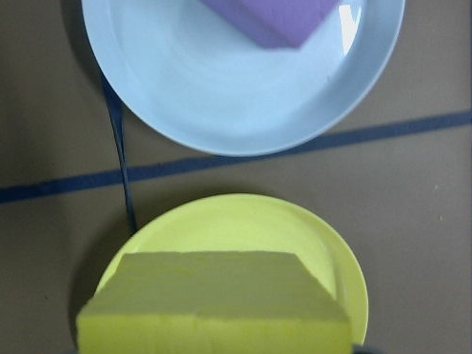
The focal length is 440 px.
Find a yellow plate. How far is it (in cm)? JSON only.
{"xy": [227, 222], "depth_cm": 28.9}
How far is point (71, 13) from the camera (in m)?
0.259
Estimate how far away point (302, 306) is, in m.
0.107
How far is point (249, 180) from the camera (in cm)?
29.0
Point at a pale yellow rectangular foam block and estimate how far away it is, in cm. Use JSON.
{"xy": [213, 320], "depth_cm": 10.0}
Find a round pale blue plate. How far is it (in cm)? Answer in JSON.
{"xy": [222, 94], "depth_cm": 27.1}
